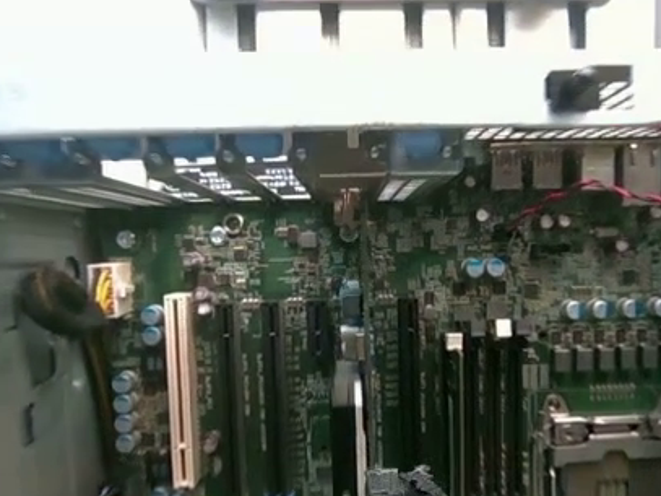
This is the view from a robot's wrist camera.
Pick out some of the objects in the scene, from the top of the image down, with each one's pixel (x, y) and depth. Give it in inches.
blue capacitor: [496, 267]; 11.3 in
white expansion slot: [179, 308]; 10.9 in
blue capacitor: [627, 308]; 11.5 in
blue capacitor: [570, 309]; 11.4 in
blue capacitor: [601, 309]; 11.4 in
blue capacitor: [153, 314]; 11.2 in
black RAM slot: [273, 376]; 11.5 in
blue capacitor: [124, 381]; 11.2 in
blue capacitor: [122, 404]; 11.2 in
blue capacitor: [124, 443]; 11.2 in
black RAM slot: [410, 456]; 11.6 in

